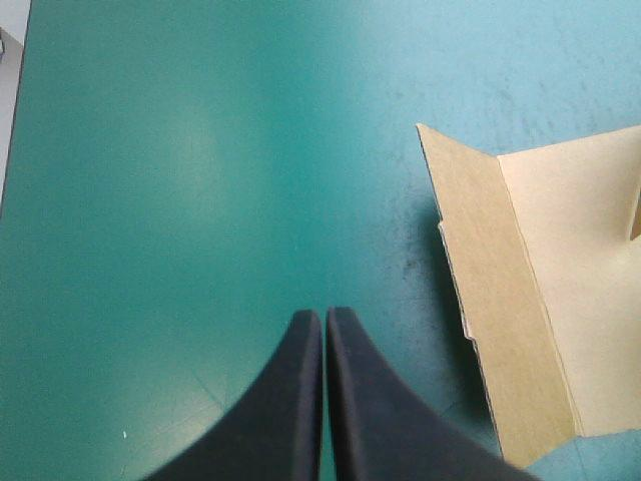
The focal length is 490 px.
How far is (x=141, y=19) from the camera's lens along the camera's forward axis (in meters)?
0.441

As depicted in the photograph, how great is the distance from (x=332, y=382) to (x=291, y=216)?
0.869 ft

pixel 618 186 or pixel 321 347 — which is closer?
pixel 321 347

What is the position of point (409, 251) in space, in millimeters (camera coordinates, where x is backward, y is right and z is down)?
(-338, 63, 24)

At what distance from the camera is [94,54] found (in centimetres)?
43.7

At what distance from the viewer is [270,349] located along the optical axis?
0.333 meters

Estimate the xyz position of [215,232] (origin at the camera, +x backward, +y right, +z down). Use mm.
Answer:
(-366, -75, 13)

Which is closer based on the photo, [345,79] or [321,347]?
[321,347]

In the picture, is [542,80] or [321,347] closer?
[321,347]

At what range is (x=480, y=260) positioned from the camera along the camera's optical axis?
0.257 meters

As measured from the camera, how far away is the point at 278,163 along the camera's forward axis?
0.375 metres

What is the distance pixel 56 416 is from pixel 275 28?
1.099 feet

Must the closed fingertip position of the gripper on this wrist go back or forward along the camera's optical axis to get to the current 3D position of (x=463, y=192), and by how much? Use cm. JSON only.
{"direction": "forward", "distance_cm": 14.9}

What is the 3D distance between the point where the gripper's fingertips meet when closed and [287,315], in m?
0.223

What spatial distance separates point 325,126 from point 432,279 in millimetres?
139

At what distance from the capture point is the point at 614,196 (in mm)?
325

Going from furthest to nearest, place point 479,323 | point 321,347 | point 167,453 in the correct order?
point 167,453 → point 479,323 → point 321,347

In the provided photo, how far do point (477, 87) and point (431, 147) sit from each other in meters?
0.140

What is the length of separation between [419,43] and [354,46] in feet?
0.166

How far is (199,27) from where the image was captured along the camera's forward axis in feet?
1.401

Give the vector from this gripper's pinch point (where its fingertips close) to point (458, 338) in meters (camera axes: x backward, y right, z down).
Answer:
(-0.196, 0.088, 0.046)

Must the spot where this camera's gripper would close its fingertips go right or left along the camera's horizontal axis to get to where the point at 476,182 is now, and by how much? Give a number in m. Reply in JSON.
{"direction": "right", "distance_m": 0.092}

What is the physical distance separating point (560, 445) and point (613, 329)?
0.076 m

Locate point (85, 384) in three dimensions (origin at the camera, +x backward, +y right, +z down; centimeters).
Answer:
(-34.8, -16.1, 11.7)

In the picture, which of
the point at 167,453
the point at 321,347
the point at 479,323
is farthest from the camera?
the point at 167,453

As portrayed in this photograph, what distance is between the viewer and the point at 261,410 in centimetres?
7.6

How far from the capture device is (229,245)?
361 millimetres
